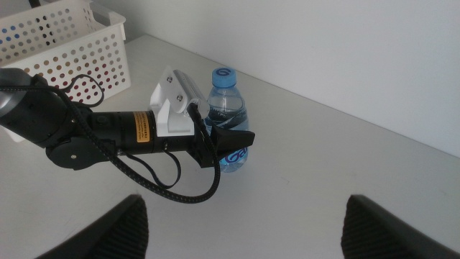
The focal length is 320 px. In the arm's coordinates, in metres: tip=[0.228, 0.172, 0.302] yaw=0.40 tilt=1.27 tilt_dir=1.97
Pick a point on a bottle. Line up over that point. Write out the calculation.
Bottle: at (226, 108)
Where the gripper would land: below the image
Gap right in the image ≈ -0.012 m
Gap up in the image ≈ 0.283 m
Image right, in the arm's axes = (cos(yaw), sin(yaw)) = (cos(0.40), sin(0.40)) = (0.921, 0.389)
Image up, in the arm's axes = (-sin(yaw), cos(yaw)) = (-0.389, 0.921)
Move = gap right × image right + gap up × image up = -0.012 × (0.921, 0.389) + 0.283 × (-0.389, 0.921) = (-0.121, 0.256) m
Target = tip + move = (0.228, 0.172) + (-0.121, 0.256) = (0.107, 0.428) m
Length of the move = √((-0.121)² + 0.256²) = 0.283 m
Lined up before moving (within 0.02 m)? 0.283 ≥ 0.02, so no
